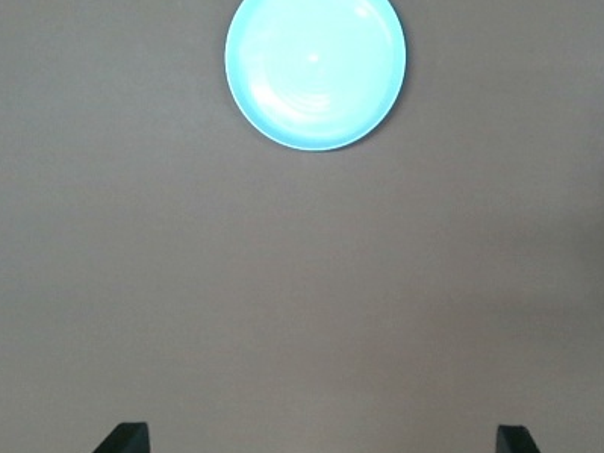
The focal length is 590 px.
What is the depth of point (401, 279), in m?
0.64
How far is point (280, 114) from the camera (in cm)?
61.4
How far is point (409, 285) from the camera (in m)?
0.64
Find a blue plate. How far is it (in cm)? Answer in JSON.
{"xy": [315, 40], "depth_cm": 60.2}
